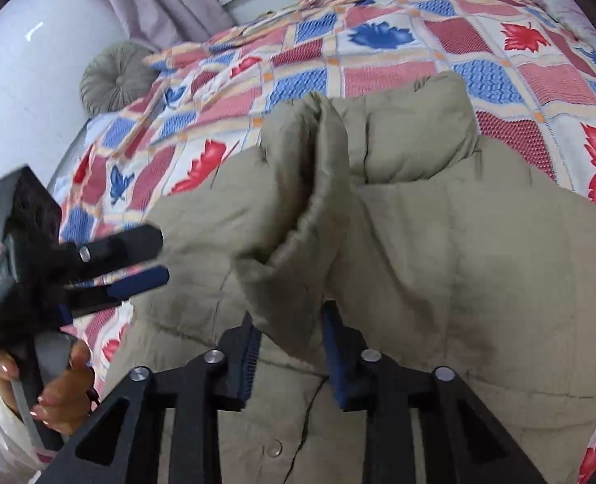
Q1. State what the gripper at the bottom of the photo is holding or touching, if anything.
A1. The gripper's jaws are at a raised fold of the olive-beige padded garment.

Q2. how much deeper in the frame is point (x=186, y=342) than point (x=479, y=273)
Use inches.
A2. 3.1 inches

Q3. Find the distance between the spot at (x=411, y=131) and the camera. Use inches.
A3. 7.2 inches

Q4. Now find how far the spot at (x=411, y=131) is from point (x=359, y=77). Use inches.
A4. 7.8 inches

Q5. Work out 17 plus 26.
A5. 43

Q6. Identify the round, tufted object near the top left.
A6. It looks like a round grey-green cushion with a button in the middle.

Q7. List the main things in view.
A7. Padded jacket, patterned bedspread, round cushion, black grippers, a hand

